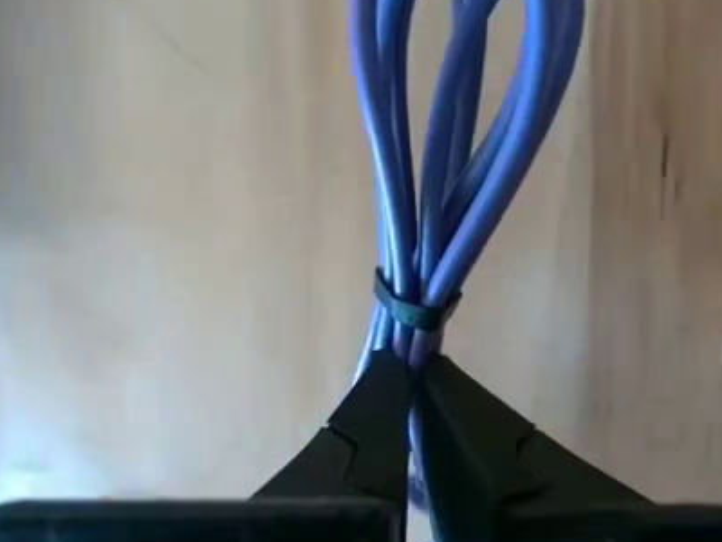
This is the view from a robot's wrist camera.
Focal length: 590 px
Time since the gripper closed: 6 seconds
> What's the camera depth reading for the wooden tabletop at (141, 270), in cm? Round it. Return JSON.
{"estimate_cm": 19}
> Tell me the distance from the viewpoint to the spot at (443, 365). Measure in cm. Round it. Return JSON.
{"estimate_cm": 10}
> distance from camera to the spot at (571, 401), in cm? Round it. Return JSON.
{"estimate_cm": 16}
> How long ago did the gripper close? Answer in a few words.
6 seconds ago
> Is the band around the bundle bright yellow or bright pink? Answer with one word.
Neither
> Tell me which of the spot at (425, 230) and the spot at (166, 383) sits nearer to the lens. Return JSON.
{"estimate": "spot at (425, 230)"}
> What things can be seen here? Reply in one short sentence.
A bundled cable with a band around it, black gripper fingers and a wooden surface.
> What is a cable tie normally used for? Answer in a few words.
Holding cables together
